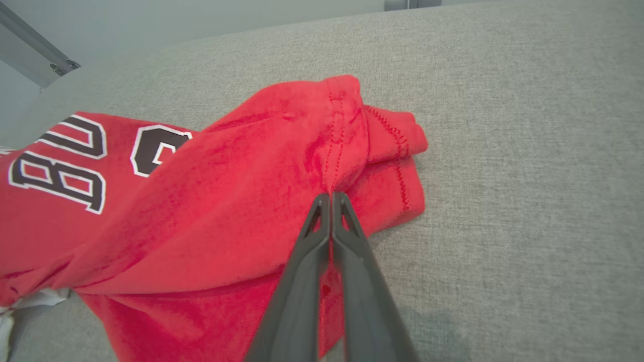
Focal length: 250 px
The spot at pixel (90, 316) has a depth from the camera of 15.4 centimetres.
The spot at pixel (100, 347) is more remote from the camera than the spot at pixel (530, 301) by 3.8 centimetres.
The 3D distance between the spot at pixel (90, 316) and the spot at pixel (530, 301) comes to 25.0 centimetres.
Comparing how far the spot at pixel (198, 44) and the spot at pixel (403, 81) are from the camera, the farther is the spot at pixel (198, 44).
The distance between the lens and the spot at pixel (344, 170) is 11.1 centimetres.
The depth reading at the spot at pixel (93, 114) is 16.2 centimetres.
